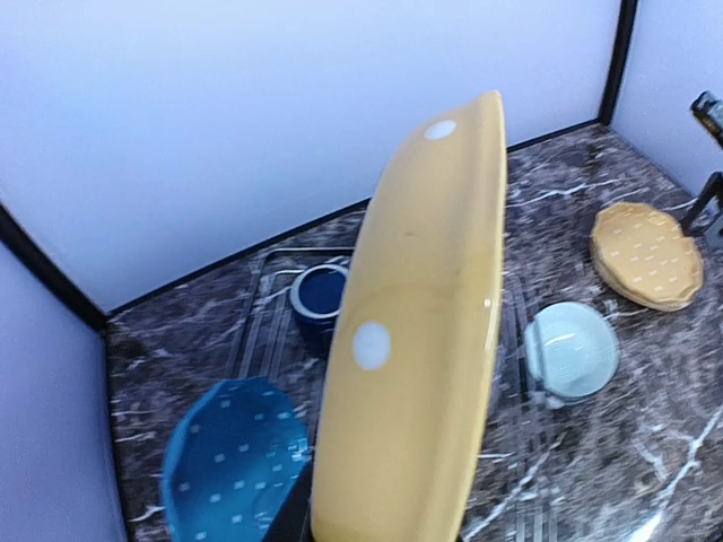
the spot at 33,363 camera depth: 40 cm.
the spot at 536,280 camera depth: 51 cm.
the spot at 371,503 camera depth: 5 cm.
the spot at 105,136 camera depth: 42 cm.
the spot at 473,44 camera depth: 54 cm.
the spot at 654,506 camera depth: 29 cm.
